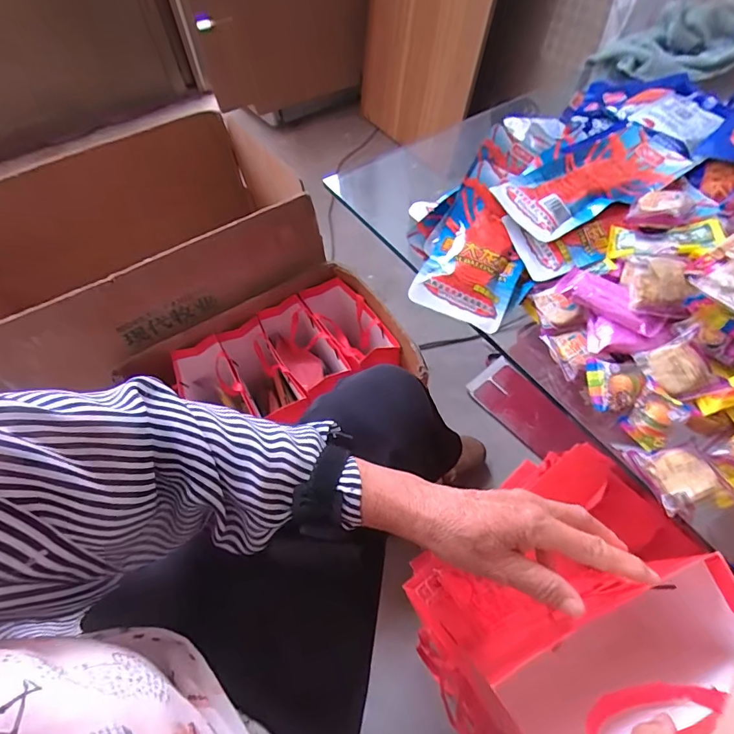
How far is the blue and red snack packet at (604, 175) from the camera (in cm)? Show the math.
Endpoints: (511, 218), (672, 140)
True size ≈ 20.1 cm
Size in the image = √((672 − 511)² + (218 − 140)²) = 179 px
Focal length ≈ 450 px
Depth = focal length × true size / size in the image = 450 × 20.1 / 179 = 50.5 cm
